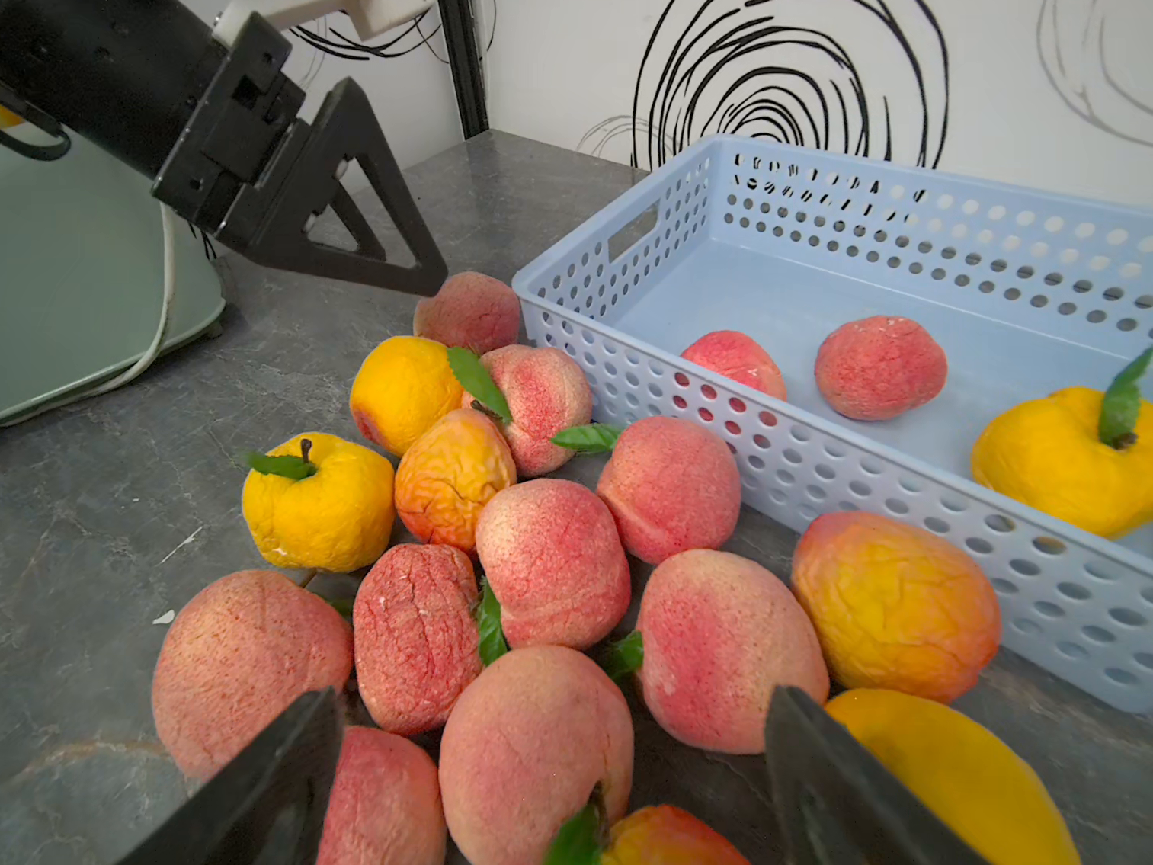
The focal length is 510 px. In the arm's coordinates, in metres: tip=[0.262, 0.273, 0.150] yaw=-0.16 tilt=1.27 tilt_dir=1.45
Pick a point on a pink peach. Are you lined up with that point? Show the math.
Pink peach: at (549, 551)
Where the gripper would land if lowered vertically: (586, 812)
Offset right in the image: about -0.011 m
Offset up in the image: about 0.077 m
Image right, in the arm's axes = (cos(yaw), sin(yaw)) = (cos(-0.16), sin(-0.16)) = (0.987, -0.159)
Image up, in the arm's axes = (-sin(yaw), cos(yaw)) = (0.159, 0.987)
Move = offset right * image right + offset up * image up = -0.011 * (0.987, -0.159) + 0.077 * (0.159, 0.987) = (0.001, 0.078) m
Target = tip + move = (0.262, 0.273) + (0.001, 0.078) = (0.263, 0.351) m
Length of the move = sqrt(0.001^2 + 0.078^2) = 0.078 m
Lined up (within 0.02 m)? 0.078 >= 0.02, so no
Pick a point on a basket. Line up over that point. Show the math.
Basket: at (768, 240)
Where the gripper would land if lowered vertically: (586, 812)
Offset right in the image: about 0.165 m
Offset up in the image: about 0.379 m
Image right, in the arm's axes = (cos(yaw), sin(yaw)) = (cos(-0.16), sin(-0.16)) = (0.987, -0.159)
Image up, in the arm's axes = (-sin(yaw), cos(yaw)) = (0.159, 0.987)
Move = offset right * image right + offset up * image up = 0.165 * (0.987, -0.159) + 0.379 * (0.159, 0.987) = (0.223, 0.348) m
Target = tip + move = (0.262, 0.273) + (0.223, 0.348) = (0.485, 0.621) m
Length of the move = sqrt(0.223^2 + 0.348^2) = 0.413 m
Lined up before moving (within 0.02 m)? 0.413 >= 0.02, so no
